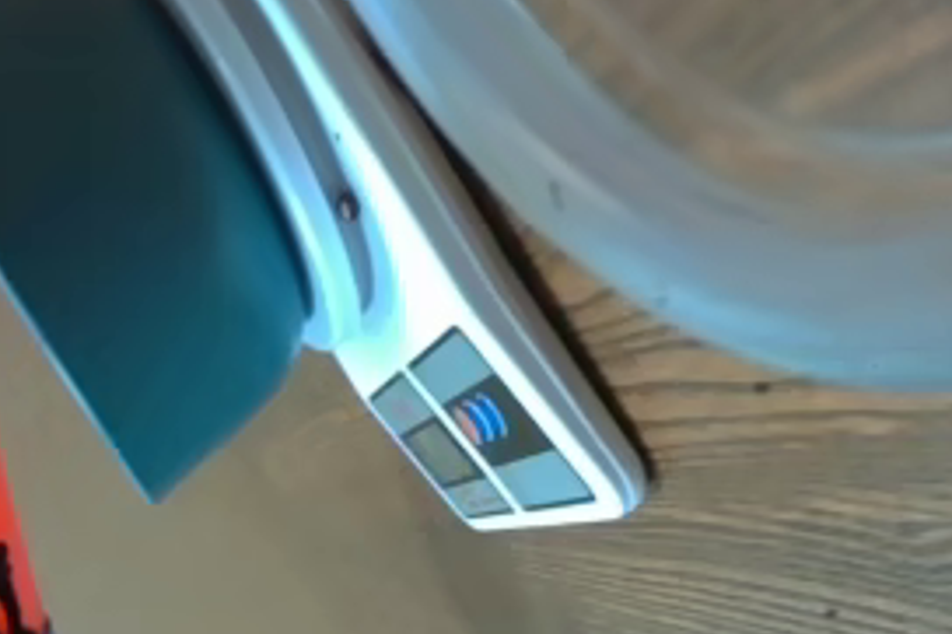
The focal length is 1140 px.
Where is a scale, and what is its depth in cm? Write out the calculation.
Location: (152, 127)
Endpoints: (72, 383), (434, 144)
Size in the image = √((434 - 72)² + (383 - 144)²) = 434 px
Actual size ≈ 9.8 cm
Depth = focal length · actual size / size in the image = 1140 · 9.8 / 434 = 25.7 cm
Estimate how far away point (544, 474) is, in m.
0.301
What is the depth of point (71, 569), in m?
1.034
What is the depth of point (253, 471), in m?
1.093
